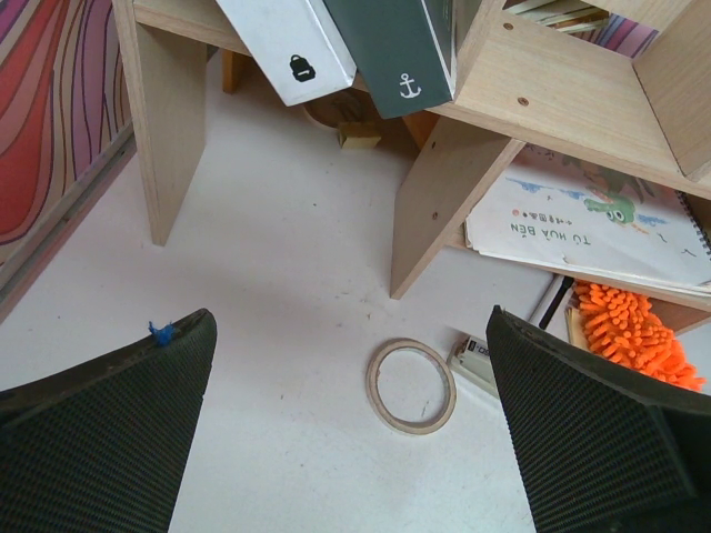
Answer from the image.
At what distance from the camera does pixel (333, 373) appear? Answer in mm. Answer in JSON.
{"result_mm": 423}
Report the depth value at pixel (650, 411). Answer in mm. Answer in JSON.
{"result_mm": 68}
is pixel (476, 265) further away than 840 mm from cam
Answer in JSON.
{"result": false}
